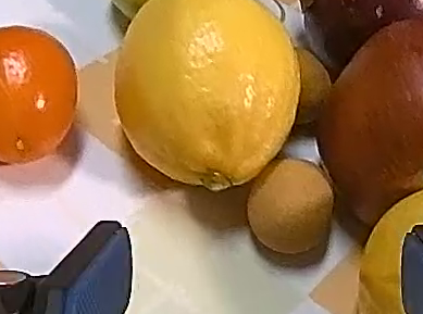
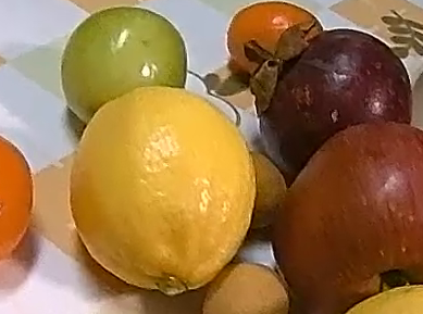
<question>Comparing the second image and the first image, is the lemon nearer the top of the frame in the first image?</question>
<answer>yes</answer>
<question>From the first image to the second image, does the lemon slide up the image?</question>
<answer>no</answer>
